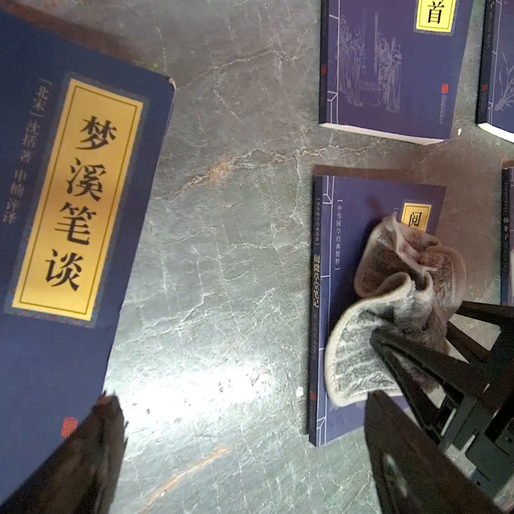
the grey cloth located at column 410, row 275 distance from fingertips	7.7 inches
